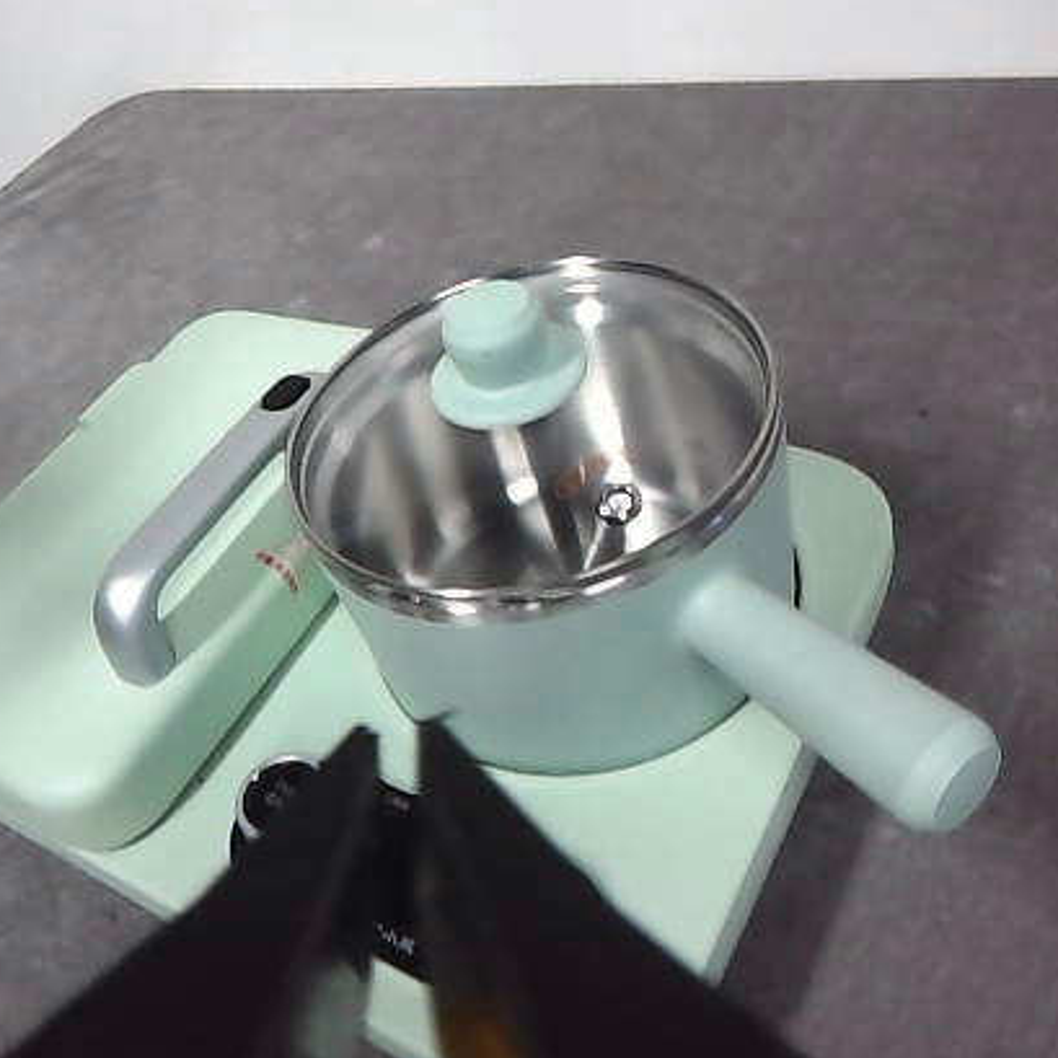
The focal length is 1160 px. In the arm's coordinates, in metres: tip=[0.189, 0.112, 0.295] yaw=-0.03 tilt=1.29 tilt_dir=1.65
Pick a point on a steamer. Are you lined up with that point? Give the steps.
Steamer: at (580, 642)
Going straight down, the gripper lands: below the image
Gap right in the image ~ 0.002 m
Gap up in the image ~ 0.150 m
Image right, in the arm's axes = (cos(yaw), sin(yaw)) = (cos(-0.03), sin(-0.03)) = (1.000, -0.030)
Image up, in the arm's axes = (-sin(yaw), cos(yaw)) = (0.030, 1.000)
Move = gap right * image right + gap up * image up = 0.002 * (1.000, -0.030) + 0.150 * (0.030, 1.000) = (0.006, 0.150) m
New position = tip + move = (0.189, 0.112) + (0.006, 0.150) = (0.195, 0.262) m
Length of the move = sqrt(0.006**2 + 0.150**2) = 0.150 m
Lined up (within 0.02 m)? 0.150 >= 0.02, so no
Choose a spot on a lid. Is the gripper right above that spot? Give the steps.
Lid: at (526, 422)
Going straight down, the gripper lands: below the image
Gap right in the image ~ 0.002 m
Gap up in the image ~ 0.210 m
Image right, in the arm's axes = (cos(yaw), sin(yaw)) = (cos(-0.03), sin(-0.03)) = (1.000, -0.030)
Image up, in the arm's axes = (-sin(yaw), cos(yaw)) = (0.030, 1.000)
Move = gap right * image right + gap up * image up = 0.002 * (1.000, -0.030) + 0.210 * (0.030, 1.000) = (0.008, 0.210) m
New position = tip + move = (0.189, 0.112) + (0.008, 0.210) = (0.197, 0.322) m
Length of the move = sqrt(0.008**2 + 0.210**2) = 0.210 m
Lined up (within 0.02 m)? 0.210 >= 0.02, so no
